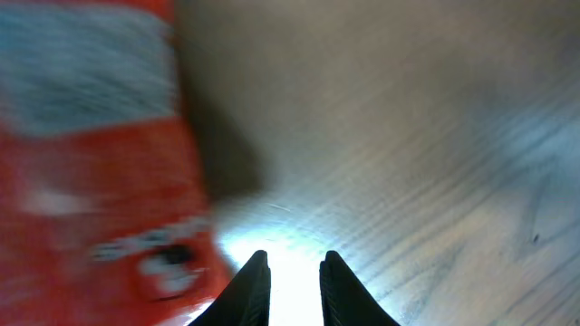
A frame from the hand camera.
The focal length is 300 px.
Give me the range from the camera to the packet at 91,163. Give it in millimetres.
84

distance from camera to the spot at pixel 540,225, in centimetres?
17.9

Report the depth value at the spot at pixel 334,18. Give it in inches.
4.8

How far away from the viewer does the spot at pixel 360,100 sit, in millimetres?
130

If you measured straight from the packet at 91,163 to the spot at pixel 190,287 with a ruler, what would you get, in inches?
1.9

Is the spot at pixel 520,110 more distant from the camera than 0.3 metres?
no

